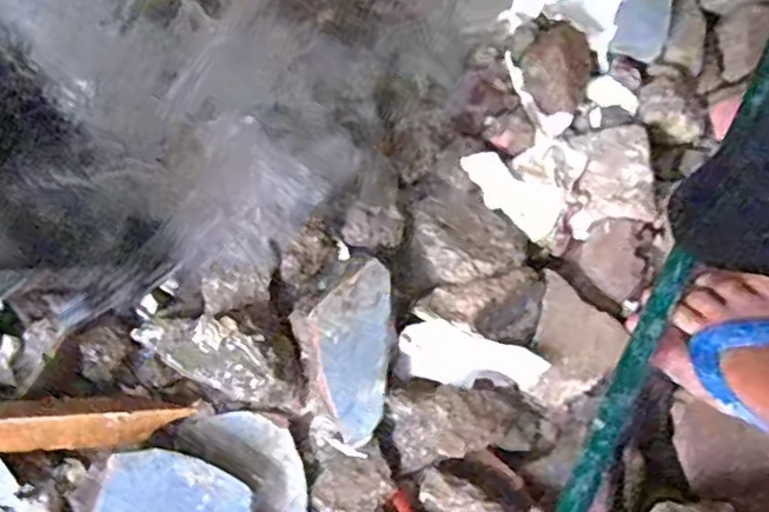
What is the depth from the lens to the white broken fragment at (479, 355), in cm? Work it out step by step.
Opposite edges: (398, 338), (548, 369)
Actual size across the line of sight ≈ 11.4 cm
Size in the image = sqrt((548 - 398)^2 + (369 - 338)^2) = 153 px
Focal length ≈ 730 px
Depth = focal length * actual size / size in the image = 730 * 11.4 / 153 = 54.4 cm
